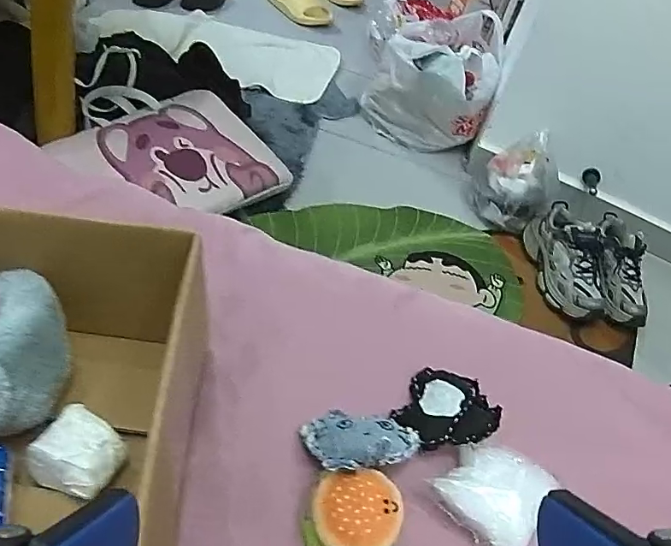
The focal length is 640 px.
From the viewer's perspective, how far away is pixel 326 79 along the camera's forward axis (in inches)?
56.92

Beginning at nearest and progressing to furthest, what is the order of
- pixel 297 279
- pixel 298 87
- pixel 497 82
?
pixel 297 279 < pixel 497 82 < pixel 298 87

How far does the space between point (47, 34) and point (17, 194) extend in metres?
0.567

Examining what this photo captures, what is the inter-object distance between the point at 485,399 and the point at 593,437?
96mm

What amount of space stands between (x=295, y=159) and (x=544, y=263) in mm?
510

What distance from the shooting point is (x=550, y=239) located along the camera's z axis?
1.124 m

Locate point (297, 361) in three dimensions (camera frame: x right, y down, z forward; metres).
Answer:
(-0.023, 0.053, 0.382)

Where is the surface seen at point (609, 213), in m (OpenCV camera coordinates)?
(0.541, -0.128, 1.180)

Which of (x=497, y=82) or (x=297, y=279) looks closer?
(x=297, y=279)

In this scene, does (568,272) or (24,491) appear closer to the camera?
(24,491)

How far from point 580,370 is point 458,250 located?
738 mm

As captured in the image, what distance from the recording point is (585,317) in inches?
41.99

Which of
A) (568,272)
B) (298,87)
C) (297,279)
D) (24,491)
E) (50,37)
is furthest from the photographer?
(298,87)

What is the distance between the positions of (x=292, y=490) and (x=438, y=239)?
2.897 ft

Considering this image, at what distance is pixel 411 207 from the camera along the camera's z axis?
4.002ft

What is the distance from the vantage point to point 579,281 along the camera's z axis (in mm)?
1070

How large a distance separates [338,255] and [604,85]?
2.107 feet

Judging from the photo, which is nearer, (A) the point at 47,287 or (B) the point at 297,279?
(A) the point at 47,287

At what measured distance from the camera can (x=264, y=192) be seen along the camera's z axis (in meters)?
1.069

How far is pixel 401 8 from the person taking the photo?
1516mm

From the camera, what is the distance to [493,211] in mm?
1194

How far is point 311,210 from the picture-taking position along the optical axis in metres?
1.141

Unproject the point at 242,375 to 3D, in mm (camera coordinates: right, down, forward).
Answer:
(-55, 59, 368)
